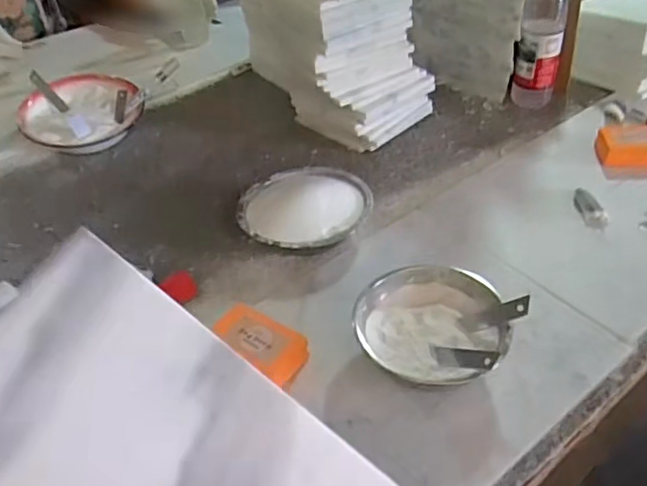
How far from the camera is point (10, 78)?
111.3cm

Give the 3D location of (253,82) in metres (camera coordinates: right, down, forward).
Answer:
(-0.128, -0.292, 1.082)

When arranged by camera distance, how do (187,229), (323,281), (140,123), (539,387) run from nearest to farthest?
(539,387) → (323,281) → (187,229) → (140,123)

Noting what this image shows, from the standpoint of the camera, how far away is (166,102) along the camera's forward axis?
3.446ft

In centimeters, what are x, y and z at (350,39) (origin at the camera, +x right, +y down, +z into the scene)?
(3.7, -28.0, 82.0)

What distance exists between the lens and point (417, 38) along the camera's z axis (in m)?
1.041

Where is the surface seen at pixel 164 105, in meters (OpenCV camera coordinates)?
(-0.277, -0.241, 1.038)

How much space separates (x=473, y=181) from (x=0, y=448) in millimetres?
674

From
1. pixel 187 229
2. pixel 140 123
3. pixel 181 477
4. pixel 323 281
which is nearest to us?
pixel 181 477

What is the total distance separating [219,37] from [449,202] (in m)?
0.734

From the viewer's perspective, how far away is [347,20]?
79.8 cm

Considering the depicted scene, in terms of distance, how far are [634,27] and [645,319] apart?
526 mm

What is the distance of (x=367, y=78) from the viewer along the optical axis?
87.4 cm

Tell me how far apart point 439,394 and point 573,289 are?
0.216m

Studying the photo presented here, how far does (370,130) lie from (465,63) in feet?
0.803

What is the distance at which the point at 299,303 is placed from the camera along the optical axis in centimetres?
66.8

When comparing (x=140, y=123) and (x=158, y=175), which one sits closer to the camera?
(x=158, y=175)

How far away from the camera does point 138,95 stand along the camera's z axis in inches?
38.00

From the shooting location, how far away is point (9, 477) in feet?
1.038

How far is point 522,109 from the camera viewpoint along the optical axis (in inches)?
38.42

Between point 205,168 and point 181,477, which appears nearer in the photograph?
point 181,477

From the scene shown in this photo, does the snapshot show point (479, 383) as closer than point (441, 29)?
Yes

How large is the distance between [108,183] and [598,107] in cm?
75.5
